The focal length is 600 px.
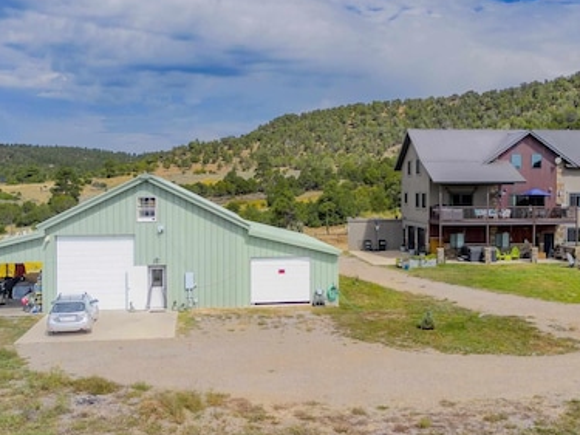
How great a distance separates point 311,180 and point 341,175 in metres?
4.37

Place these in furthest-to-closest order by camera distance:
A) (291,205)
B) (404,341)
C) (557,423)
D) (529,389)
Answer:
1. (291,205)
2. (404,341)
3. (529,389)
4. (557,423)

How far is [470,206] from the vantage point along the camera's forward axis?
38565 mm

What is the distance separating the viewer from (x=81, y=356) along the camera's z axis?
55.1 ft

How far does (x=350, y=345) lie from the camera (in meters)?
17.8

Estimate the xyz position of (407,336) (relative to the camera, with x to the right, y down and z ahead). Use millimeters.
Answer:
(3735, 3776, 18844)

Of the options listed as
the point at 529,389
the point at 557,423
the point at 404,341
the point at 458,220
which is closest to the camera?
the point at 557,423

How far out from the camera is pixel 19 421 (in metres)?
11.9

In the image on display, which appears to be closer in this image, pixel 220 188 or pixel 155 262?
pixel 155 262

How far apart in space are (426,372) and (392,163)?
6072cm

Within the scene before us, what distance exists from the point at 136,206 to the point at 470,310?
13.5 metres

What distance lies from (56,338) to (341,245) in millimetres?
28835

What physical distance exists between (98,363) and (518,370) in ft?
36.2

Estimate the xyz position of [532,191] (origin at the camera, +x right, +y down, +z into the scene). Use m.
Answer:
(16.30, -1.76, 39.50)

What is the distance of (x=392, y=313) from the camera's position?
2251cm

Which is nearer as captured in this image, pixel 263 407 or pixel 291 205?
pixel 263 407

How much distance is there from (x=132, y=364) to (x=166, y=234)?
8122 mm

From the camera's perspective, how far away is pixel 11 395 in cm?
1352

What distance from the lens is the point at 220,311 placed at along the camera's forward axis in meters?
22.7

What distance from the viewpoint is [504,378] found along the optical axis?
47.6ft

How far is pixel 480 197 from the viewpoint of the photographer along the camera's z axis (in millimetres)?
39312

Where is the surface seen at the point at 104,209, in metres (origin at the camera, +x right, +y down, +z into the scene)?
(-7.17, -0.30, 23.36)

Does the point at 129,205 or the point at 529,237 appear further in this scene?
the point at 529,237
